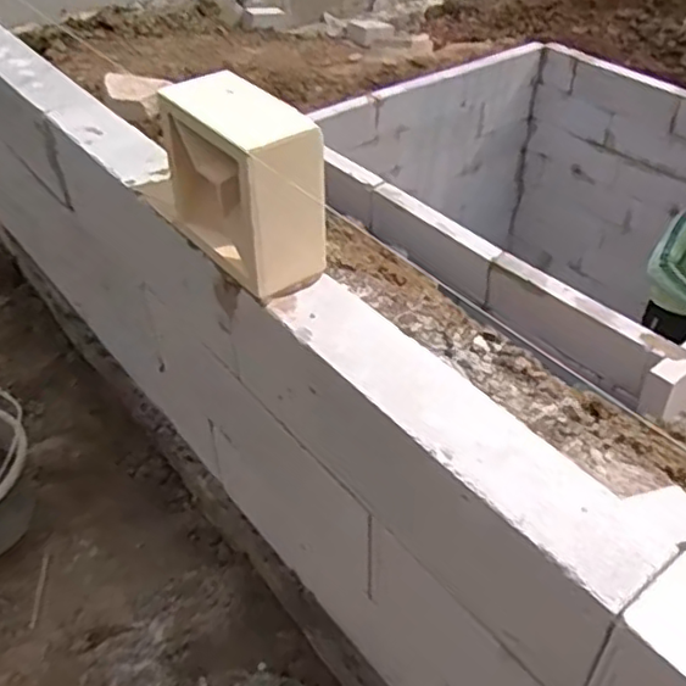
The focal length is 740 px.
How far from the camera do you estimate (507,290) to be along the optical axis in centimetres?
221.6

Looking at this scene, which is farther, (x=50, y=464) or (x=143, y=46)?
(x=143, y=46)

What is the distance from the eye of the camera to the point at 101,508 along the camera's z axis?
1509 millimetres

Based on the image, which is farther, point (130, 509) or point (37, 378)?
point (37, 378)

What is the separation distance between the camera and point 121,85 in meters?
2.252

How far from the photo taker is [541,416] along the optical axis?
1.534 meters

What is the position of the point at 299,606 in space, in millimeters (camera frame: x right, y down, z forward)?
(-69, 423, 1218)

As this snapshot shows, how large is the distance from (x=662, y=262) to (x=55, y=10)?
229.9 centimetres

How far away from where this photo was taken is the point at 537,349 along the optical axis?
2.168 metres

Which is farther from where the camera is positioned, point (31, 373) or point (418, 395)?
point (31, 373)

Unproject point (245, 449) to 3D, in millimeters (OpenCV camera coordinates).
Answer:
(-159, 173, 1236)

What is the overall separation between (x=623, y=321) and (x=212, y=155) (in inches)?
58.97

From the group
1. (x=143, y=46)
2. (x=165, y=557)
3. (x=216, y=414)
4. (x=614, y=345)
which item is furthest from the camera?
(x=143, y=46)

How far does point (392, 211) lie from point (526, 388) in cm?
98.7

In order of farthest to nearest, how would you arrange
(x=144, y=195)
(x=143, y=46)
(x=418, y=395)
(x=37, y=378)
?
1. (x=143, y=46)
2. (x=37, y=378)
3. (x=144, y=195)
4. (x=418, y=395)

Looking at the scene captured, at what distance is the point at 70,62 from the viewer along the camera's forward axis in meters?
2.481

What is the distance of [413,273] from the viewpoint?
2.193 metres

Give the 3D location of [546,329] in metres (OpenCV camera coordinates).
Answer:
(0.595, -0.041, 2.151)

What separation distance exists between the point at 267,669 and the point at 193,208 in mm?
800

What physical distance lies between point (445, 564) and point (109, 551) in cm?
87.0

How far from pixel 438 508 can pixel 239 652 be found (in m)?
0.678

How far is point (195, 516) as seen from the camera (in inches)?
57.91

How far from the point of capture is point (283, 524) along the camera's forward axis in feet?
4.035
